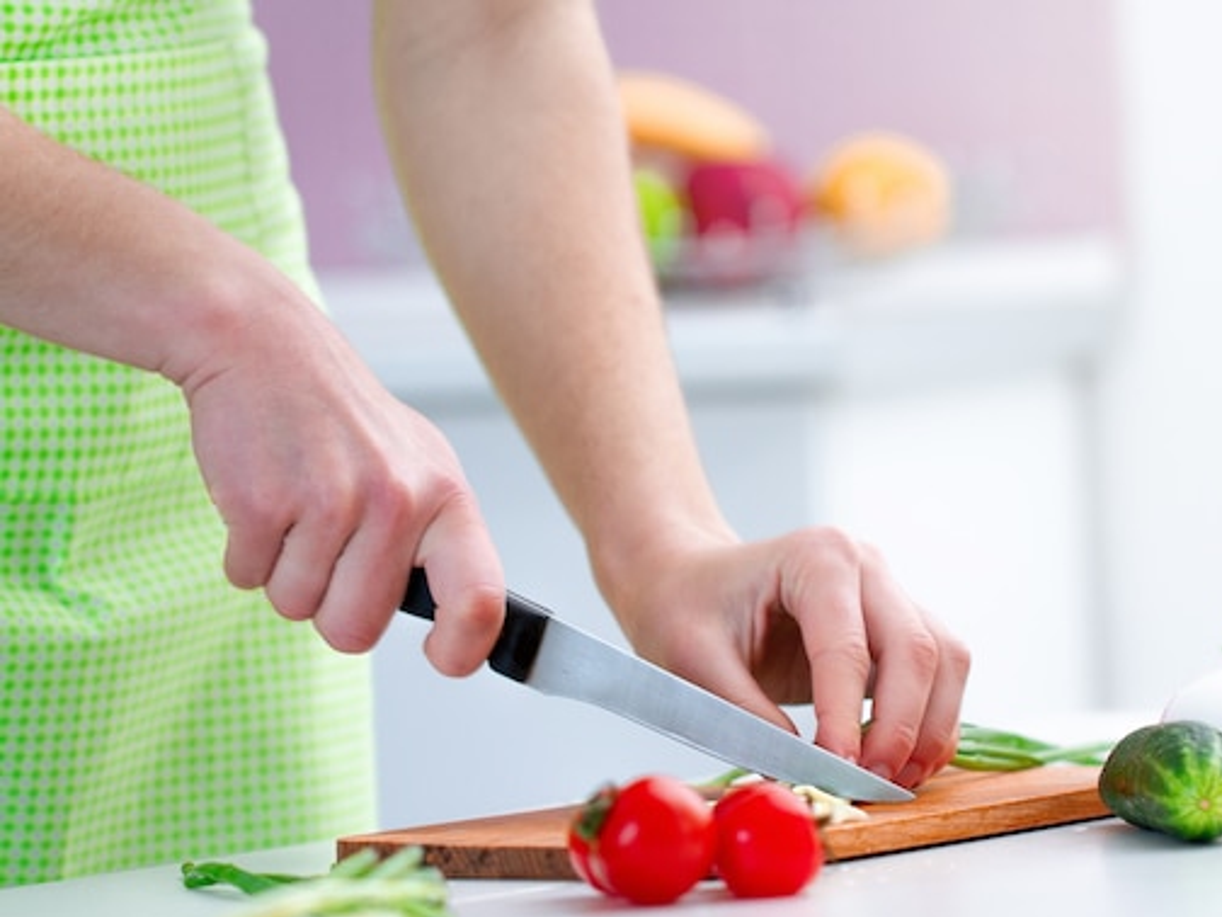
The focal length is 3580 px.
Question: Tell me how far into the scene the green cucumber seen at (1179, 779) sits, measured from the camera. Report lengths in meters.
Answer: roughly 1.16 m

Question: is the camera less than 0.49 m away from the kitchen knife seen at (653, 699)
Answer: no

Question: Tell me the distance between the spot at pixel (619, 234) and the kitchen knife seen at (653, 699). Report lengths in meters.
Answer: roughly 0.30 m

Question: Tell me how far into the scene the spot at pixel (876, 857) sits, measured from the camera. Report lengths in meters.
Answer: roughly 1.19 m

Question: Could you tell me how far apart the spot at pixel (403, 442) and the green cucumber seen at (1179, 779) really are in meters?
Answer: roughly 0.27 m

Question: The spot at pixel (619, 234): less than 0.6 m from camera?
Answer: no

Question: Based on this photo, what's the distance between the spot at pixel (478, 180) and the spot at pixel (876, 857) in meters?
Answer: roughly 0.42 m

